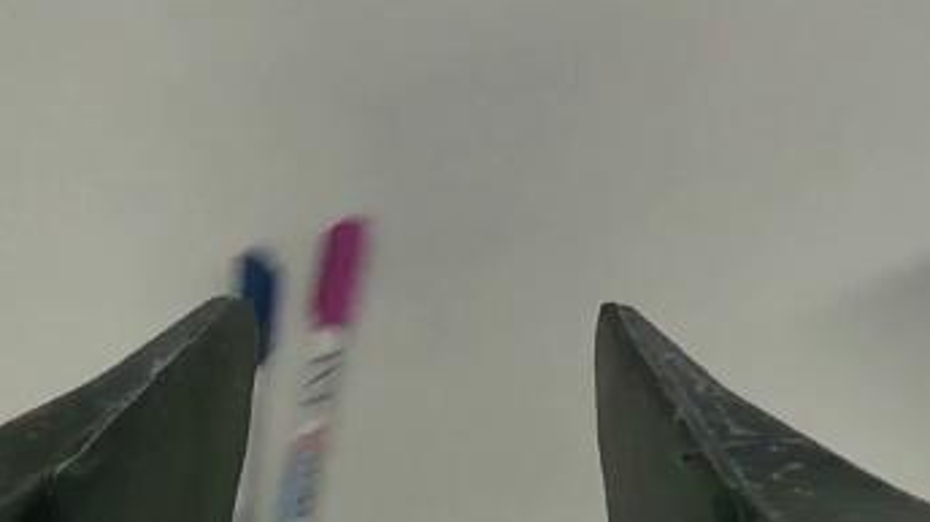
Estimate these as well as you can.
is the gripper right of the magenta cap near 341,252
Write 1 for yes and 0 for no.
1
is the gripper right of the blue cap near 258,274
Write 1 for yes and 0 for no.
1
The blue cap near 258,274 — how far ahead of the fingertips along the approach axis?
5 inches
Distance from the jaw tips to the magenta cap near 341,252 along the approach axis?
6 inches
